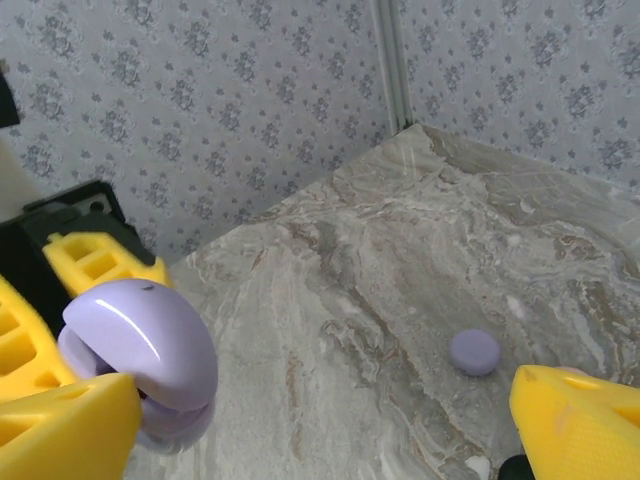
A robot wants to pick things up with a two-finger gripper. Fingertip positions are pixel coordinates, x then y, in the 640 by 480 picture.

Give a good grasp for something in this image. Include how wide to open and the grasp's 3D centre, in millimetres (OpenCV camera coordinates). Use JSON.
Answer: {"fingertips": [[439, 353], [511, 358]], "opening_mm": 70, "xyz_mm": [158, 120, 402]}

